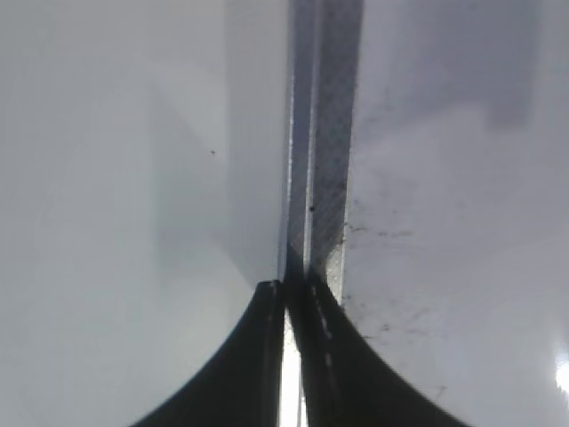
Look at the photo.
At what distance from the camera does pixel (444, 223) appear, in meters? Approximately 0.12 meters.
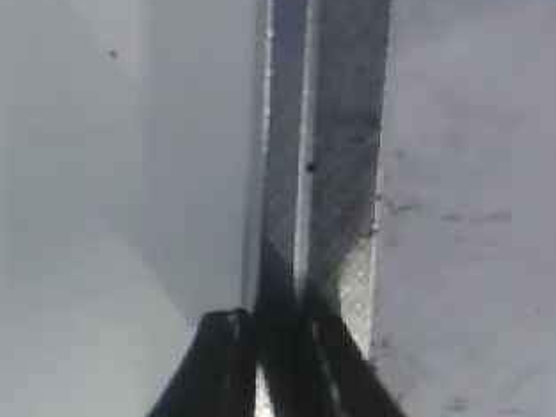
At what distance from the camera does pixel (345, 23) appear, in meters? Approximately 0.11 meters.
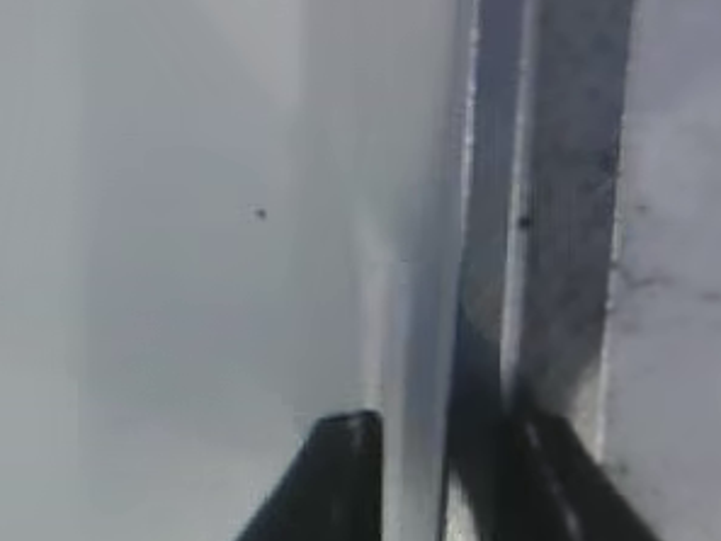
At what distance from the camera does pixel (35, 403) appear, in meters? Approximately 0.13 meters.
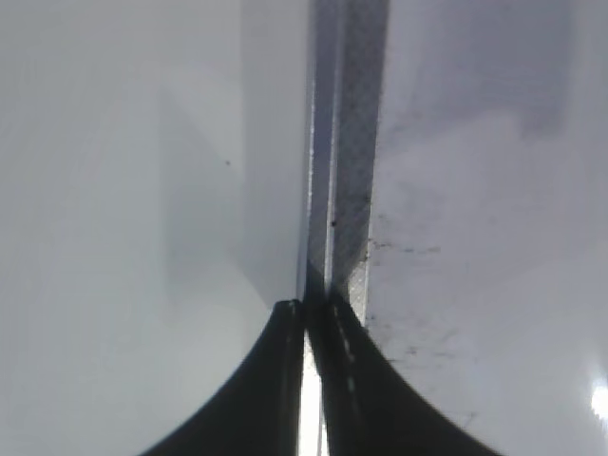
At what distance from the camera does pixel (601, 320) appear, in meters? Approximately 0.12 meters.
